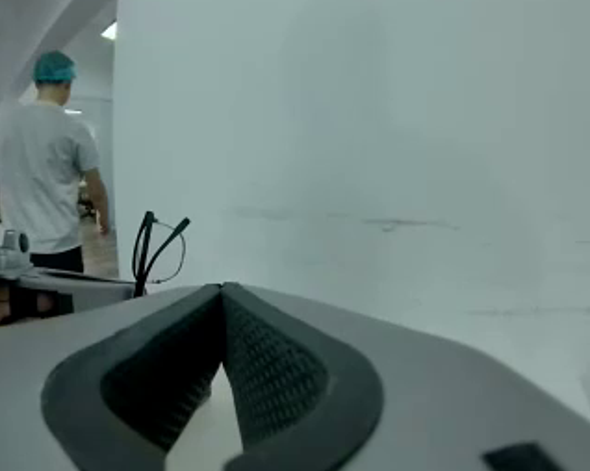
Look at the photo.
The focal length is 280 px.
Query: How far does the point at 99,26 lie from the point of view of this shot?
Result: 227.3 centimetres
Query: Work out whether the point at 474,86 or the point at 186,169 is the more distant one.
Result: the point at 186,169
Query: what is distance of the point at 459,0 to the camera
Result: 35.9 centimetres
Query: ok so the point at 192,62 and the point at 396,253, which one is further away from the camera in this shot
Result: the point at 192,62
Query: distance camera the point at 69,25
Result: 106.2 centimetres
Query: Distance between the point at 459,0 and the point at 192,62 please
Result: 66.2 centimetres
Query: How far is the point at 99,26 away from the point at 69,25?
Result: 200.7 centimetres
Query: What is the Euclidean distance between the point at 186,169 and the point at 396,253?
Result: 57.0 centimetres
